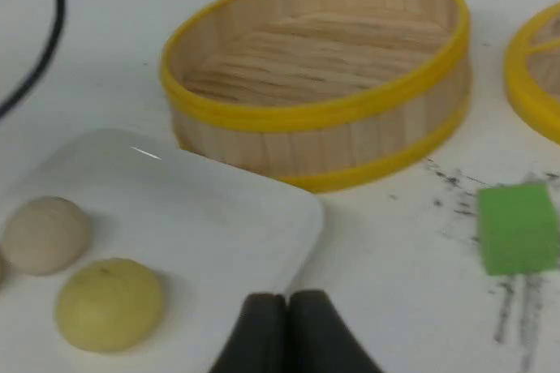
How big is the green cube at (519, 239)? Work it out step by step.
True size ≈ 4.5 cm
Edge pixels: (514, 186), (523, 272)
Size in pixels = sqrt((523 - 514)^2 + (272 - 186)^2) = 86 px
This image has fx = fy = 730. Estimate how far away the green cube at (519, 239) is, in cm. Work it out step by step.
Distance = focal length * true size / size in pixels = 730 * 4.5 / 86 = 38.2 cm
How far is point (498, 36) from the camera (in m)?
0.590
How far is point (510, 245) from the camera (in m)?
0.376
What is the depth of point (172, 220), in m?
0.470
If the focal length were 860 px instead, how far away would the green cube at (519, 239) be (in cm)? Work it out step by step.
Distance = focal length * true size / size in pixels = 860 * 4.5 / 86 = 45.0 cm
